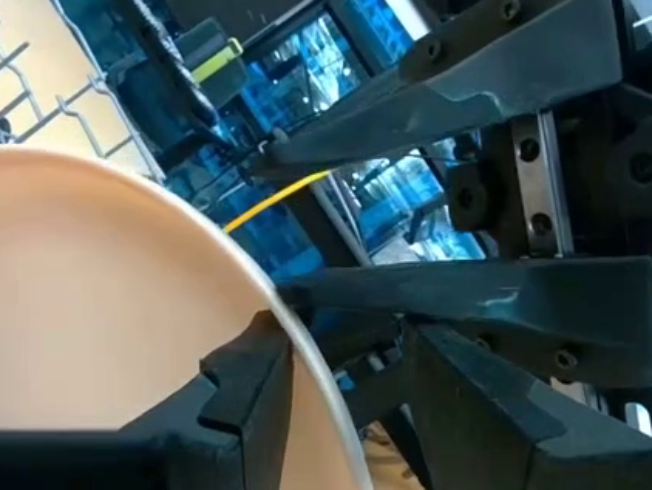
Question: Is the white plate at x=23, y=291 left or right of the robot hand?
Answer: Left

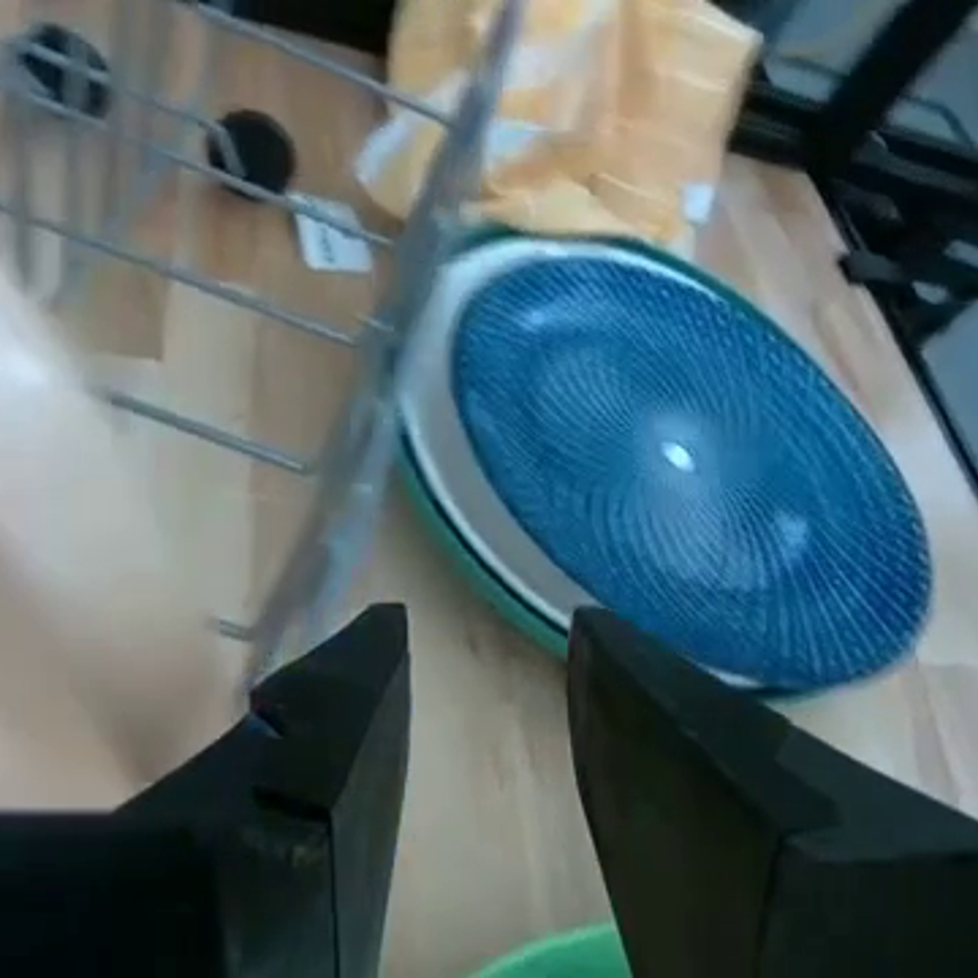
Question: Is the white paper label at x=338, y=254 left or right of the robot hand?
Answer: Left

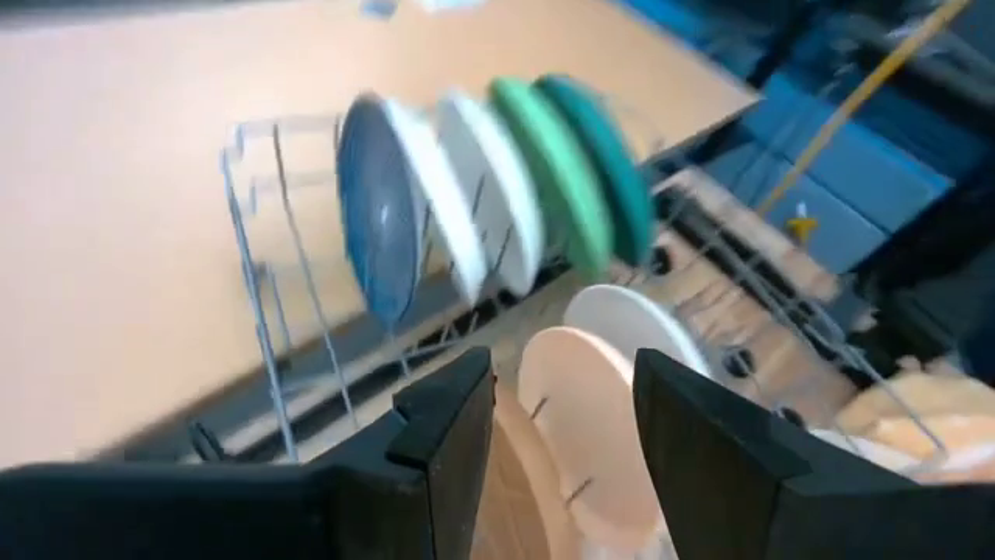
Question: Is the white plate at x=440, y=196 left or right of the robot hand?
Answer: Left

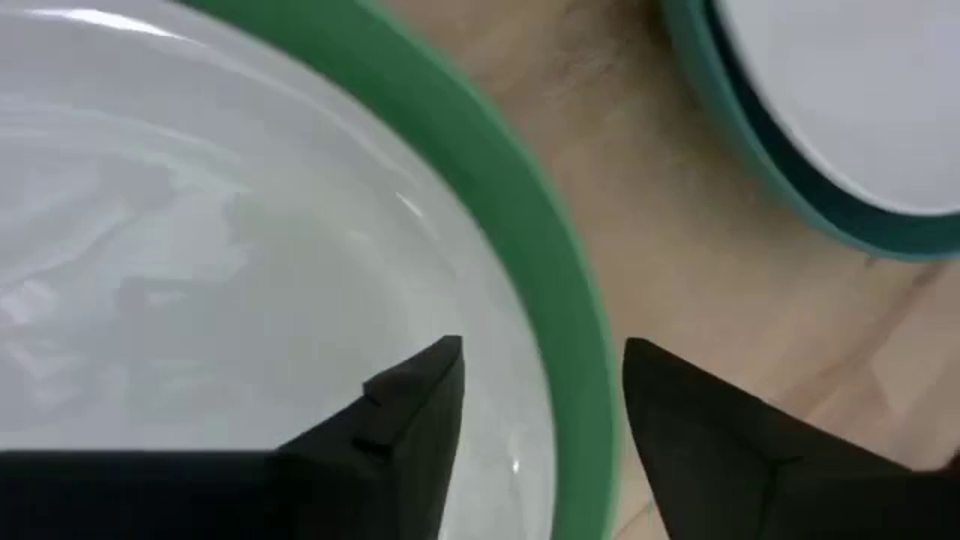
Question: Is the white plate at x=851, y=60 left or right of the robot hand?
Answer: Right

